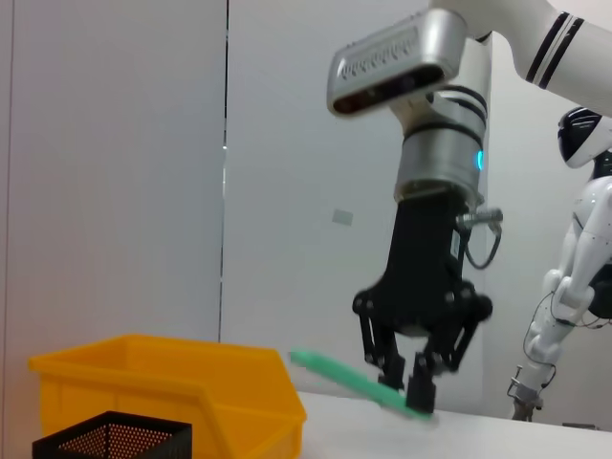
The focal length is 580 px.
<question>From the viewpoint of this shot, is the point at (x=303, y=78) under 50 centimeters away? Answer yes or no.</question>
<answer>no</answer>
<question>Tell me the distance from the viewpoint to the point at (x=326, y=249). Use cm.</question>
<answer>It's 87.0 centimeters away.</answer>
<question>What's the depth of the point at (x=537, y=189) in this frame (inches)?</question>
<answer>Close to 94.1 inches.</answer>
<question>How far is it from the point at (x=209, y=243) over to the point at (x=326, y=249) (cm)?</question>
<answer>About 17.9 centimeters.</answer>
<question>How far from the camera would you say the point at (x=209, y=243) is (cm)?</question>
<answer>It's about 89.1 centimeters away.</answer>
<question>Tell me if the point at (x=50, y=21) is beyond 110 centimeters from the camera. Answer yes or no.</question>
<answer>no</answer>
